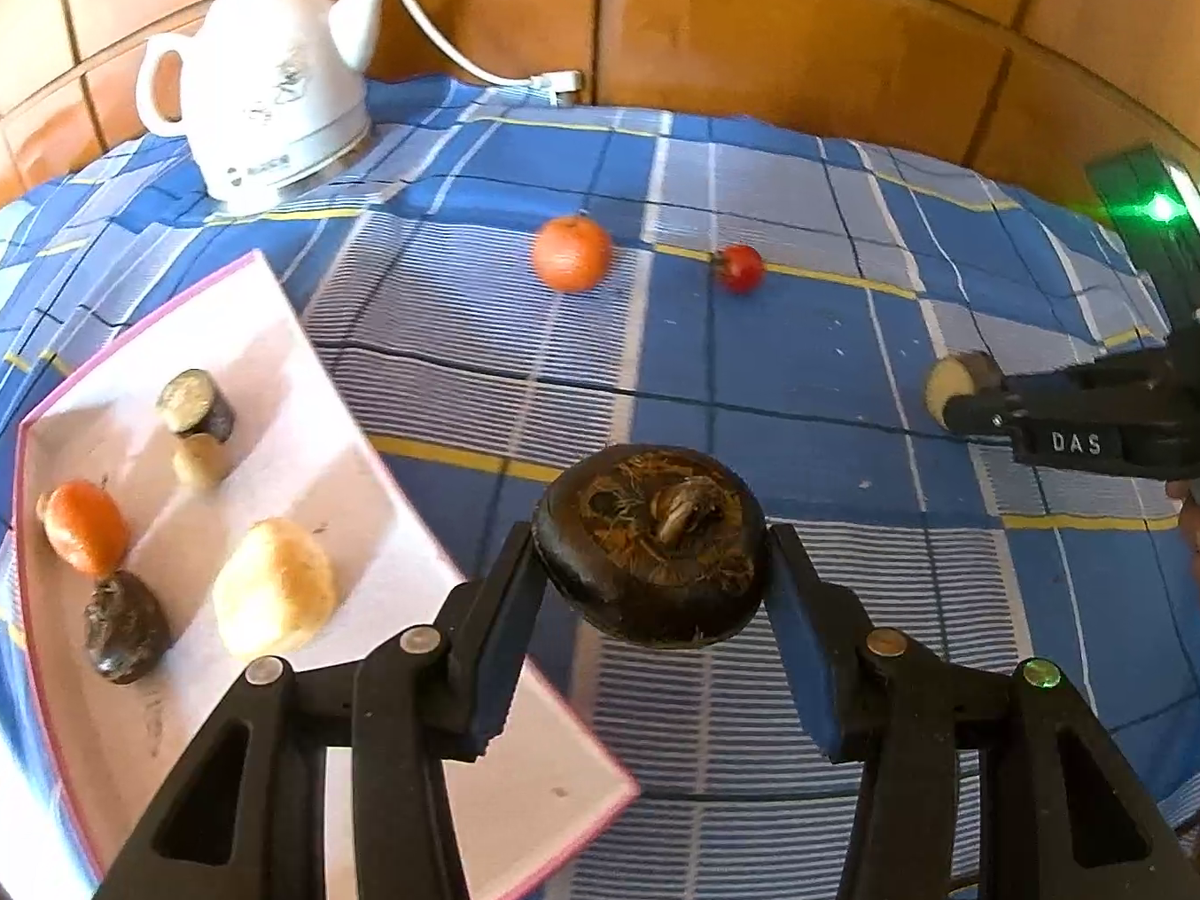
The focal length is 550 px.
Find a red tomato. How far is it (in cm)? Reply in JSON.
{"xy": [736, 263], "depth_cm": 27.7}
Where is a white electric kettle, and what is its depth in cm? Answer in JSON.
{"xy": [273, 67], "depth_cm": 24.9}
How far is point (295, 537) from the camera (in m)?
0.144
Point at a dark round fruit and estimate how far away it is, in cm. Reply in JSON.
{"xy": [652, 536], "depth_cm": 9.9}
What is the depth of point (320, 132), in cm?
30.7
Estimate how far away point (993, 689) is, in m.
0.062
